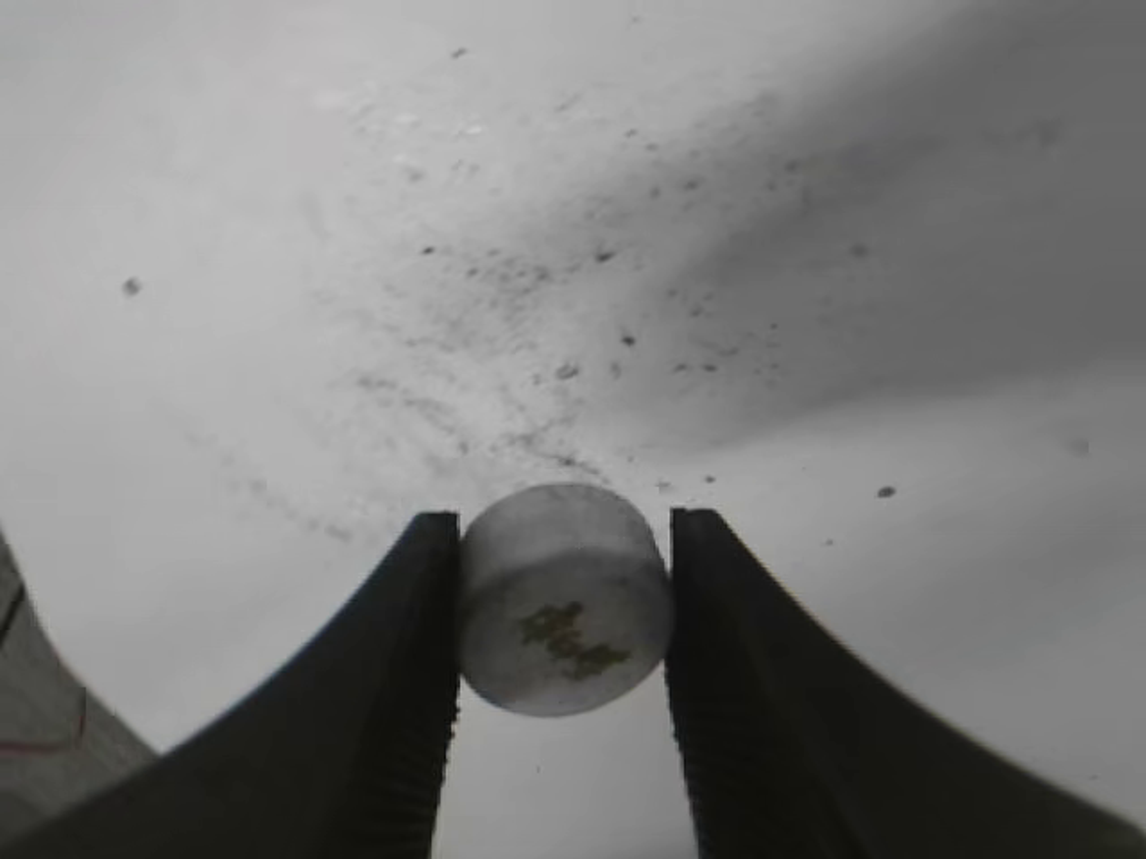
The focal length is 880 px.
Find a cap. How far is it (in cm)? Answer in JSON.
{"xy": [561, 600], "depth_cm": 10.3}
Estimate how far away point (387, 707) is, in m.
0.07
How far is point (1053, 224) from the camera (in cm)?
12.5
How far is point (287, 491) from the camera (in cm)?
17.4
